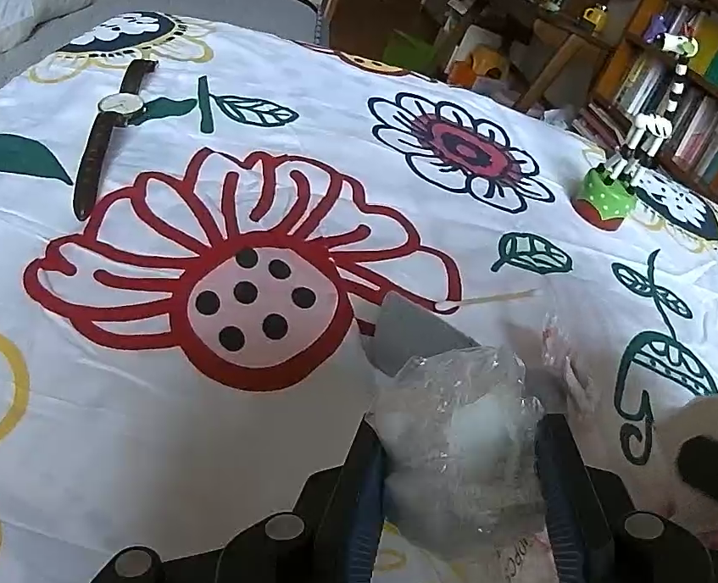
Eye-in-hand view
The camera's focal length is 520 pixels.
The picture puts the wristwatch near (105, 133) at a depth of 24.9 centimeters.
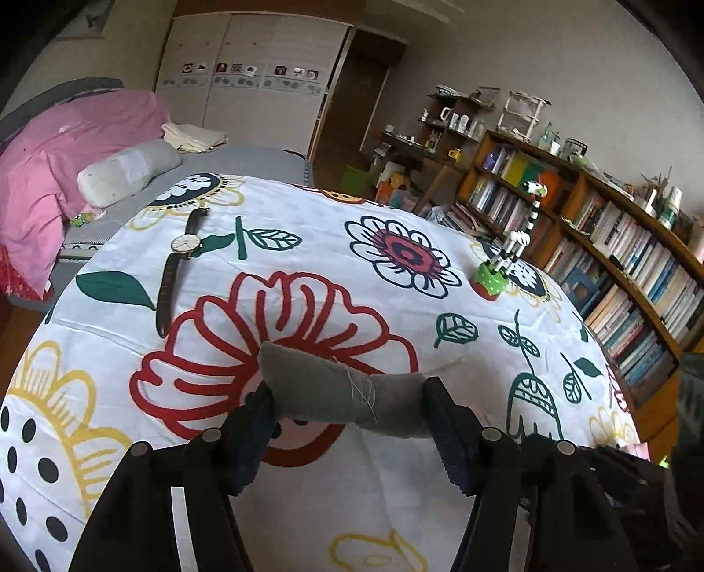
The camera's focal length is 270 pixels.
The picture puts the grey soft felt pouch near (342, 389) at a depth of 10.9 centimeters.
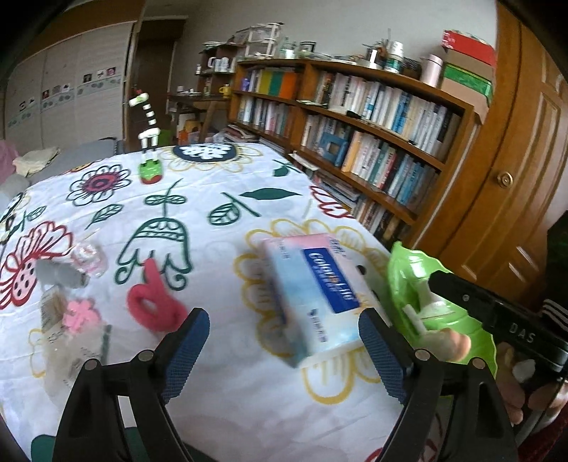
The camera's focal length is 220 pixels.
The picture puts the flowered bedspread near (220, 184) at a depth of 35.7 centimeters.
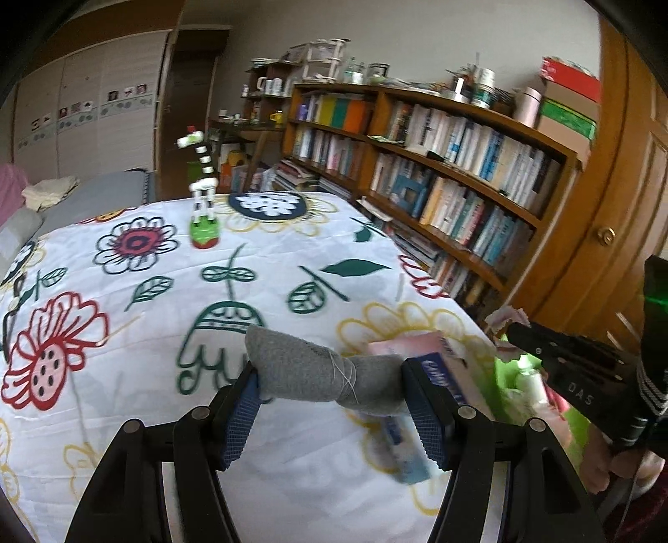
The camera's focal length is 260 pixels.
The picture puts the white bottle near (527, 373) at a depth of 25.2 centimeters.
